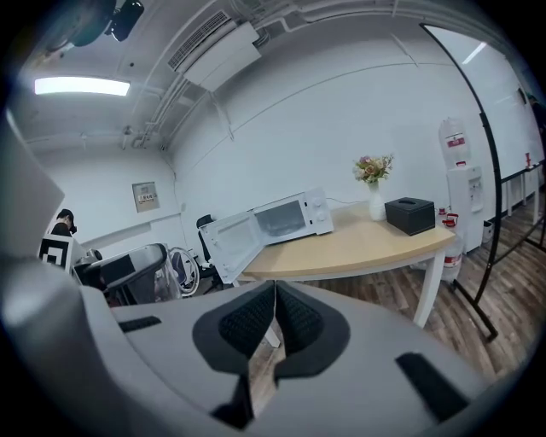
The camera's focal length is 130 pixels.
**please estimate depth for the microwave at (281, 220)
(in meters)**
Estimated at 0.814 meters.

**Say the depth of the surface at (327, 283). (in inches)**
Looks like 51.1 inches.

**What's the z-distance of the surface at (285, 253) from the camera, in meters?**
Estimated at 0.640 meters.

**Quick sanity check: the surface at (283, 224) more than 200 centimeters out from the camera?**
No.

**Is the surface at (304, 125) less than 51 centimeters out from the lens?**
No.

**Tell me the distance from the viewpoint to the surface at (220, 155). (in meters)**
Roughly 1.790 meters from the viewpoint.

